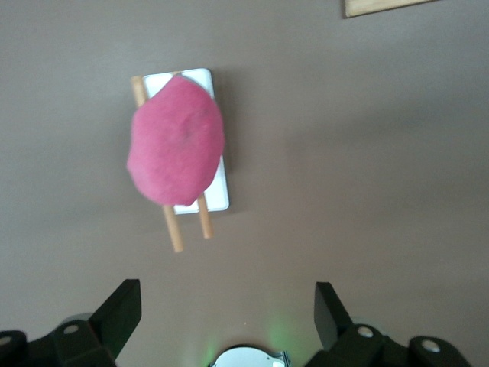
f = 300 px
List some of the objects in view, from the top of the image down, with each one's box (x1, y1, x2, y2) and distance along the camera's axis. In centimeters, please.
- white rectangular box: [144, 68, 229, 214]; 51.1 cm
- pink cloth: [127, 76, 225, 206]; 36.7 cm
- wooden stick: [131, 76, 183, 252]; 36.7 cm
- wooden stick: [197, 193, 214, 239]; 45.6 cm

